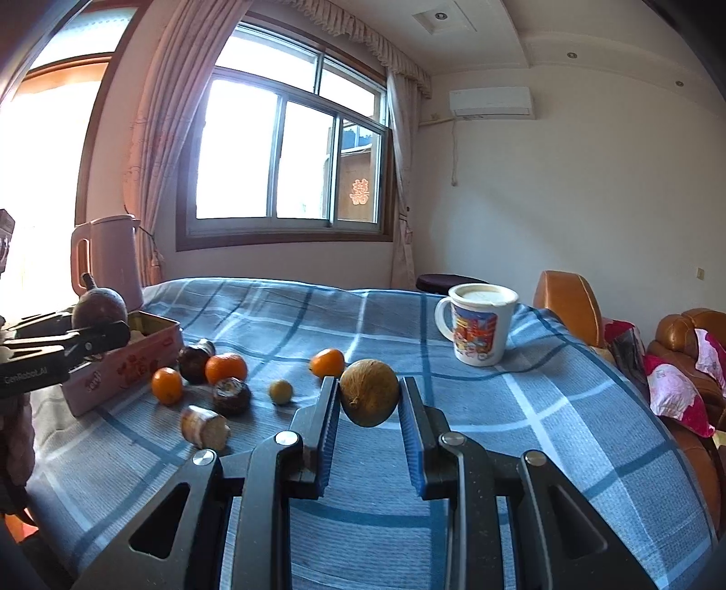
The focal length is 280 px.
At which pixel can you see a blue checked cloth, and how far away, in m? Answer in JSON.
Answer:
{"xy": [545, 409], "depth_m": 0.221}

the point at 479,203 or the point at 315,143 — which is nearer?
the point at 315,143

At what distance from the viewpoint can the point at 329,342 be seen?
41.3cm

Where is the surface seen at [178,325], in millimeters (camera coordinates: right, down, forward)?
(-253, 17, 314)

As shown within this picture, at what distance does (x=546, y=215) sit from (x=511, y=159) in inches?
22.79

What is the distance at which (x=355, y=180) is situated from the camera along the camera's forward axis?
7.043ft

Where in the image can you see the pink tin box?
(114,372)

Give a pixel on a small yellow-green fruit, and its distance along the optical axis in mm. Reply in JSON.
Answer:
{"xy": [280, 391], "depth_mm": 254}

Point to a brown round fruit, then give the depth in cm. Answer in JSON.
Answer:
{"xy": [370, 400], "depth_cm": 10.5}

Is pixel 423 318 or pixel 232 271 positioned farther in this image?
pixel 232 271

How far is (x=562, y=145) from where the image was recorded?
159.4 cm

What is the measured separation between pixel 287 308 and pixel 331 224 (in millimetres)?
1624

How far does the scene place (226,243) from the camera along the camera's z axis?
130.9 cm

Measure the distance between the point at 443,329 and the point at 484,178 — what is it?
2292 mm

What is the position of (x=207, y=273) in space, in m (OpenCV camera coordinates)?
(-0.816, -0.202, 1.260)

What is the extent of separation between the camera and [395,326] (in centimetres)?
45.2

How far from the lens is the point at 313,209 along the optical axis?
1.866m

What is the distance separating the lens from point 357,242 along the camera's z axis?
2.133 meters

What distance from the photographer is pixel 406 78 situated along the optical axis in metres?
1.897

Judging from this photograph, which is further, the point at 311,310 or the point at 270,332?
the point at 311,310

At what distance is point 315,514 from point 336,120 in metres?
2.252

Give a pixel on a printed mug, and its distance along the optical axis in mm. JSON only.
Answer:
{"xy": [479, 325], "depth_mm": 337}
